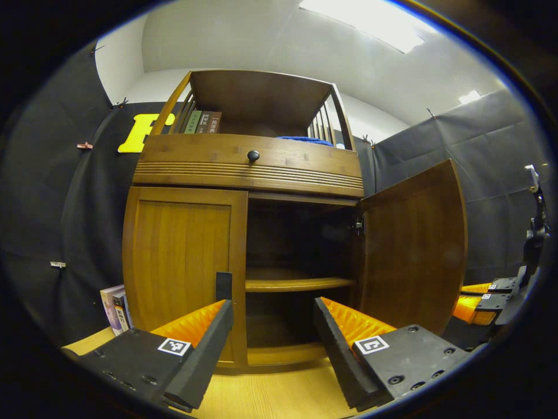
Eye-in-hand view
1. how far the shoe cabinet located at column 249, row 169 from the surface at column 139, row 289
about 401 millimeters
2. If you measured from the camera, would the shoe cabinet located at column 249, row 169 or the surface at column 115, row 208 be closer?
the shoe cabinet located at column 249, row 169
3. What distance is the surface at column 174, row 302 from the camera at?
about 310 millimeters
4. Depth-wise, how much farther is the surface at column 167, row 238 than the surface at column 378, row 331?
about 257 millimeters
